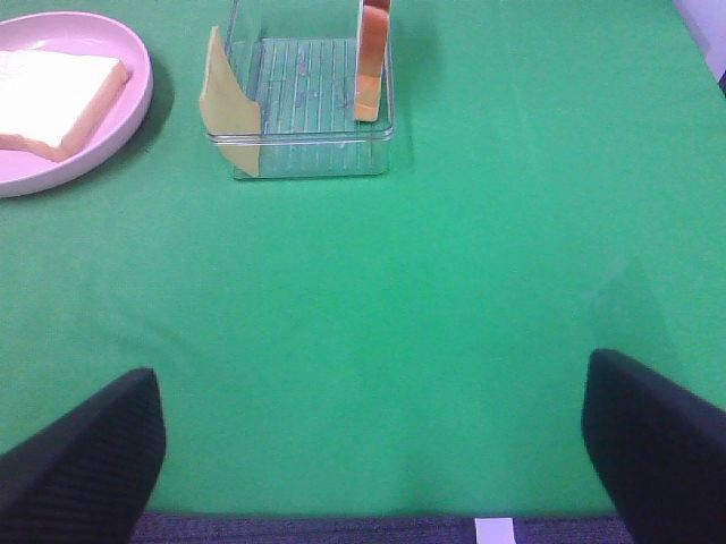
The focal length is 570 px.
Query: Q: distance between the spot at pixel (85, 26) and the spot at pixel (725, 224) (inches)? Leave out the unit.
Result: 21.6
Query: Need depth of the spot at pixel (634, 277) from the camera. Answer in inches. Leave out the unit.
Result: 14.9
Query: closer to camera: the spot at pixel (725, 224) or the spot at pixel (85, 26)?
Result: spot at pixel (725, 224)
